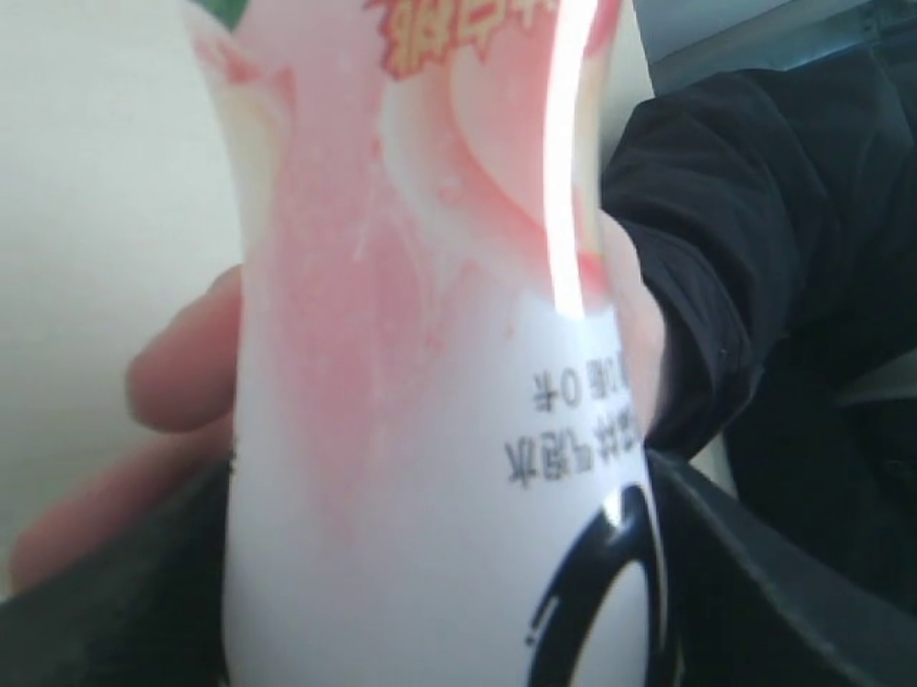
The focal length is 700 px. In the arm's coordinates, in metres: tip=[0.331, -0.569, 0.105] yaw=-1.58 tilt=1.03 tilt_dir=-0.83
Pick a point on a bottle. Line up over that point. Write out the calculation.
Bottle: at (444, 514)
Where the gripper would land: (122, 501)
Offset right in the picture ≈ -0.042 m (measured in the arm's xy plane; from this camera angle, the point appears right of the landing spot)
Offset up in the picture ≈ -0.001 m
Picture right, in the arm's axes = (cos(yaw), sin(yaw)) = (cos(-1.58), sin(-1.58)) = (-0.009, -1.000)
Picture up, in the arm's axes = (-sin(yaw), cos(yaw)) = (1.000, -0.009)
Move = offset right × picture right + offset up × picture up = -0.042 × (-0.009, -1.000) + (-0.001) × (1.000, -0.009) = (-0.001, 0.042) m
New position = tip + move = (0.331, -0.569) + (-0.001, 0.042) = (0.330, -0.527) m
Distance to move = √((-0.001)² + 0.042²) = 0.042 m
Lined up before the move (within 0.02 m)? 0.042 ≥ 0.02, so no
